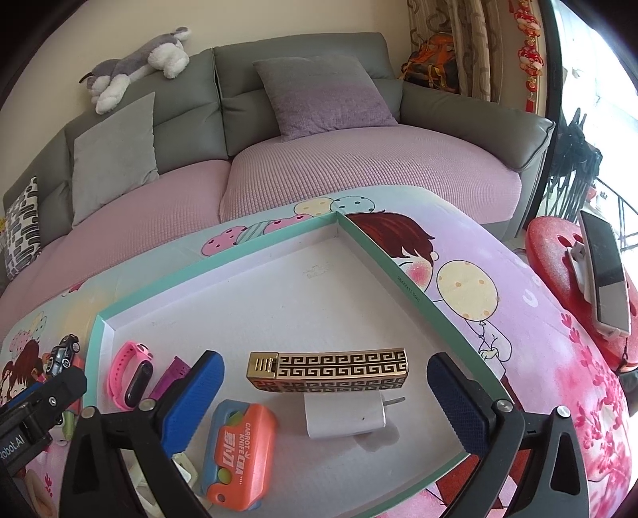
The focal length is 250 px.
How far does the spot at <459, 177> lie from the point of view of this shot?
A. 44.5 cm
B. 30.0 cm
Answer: A
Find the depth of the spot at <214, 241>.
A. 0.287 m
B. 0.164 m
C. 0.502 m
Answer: A
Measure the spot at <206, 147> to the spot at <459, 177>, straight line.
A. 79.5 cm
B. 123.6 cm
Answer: A
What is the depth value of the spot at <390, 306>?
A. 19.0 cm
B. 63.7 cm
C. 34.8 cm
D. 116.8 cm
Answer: A
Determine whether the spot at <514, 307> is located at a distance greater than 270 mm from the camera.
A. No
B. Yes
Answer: A
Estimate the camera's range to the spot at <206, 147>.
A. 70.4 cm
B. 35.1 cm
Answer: A
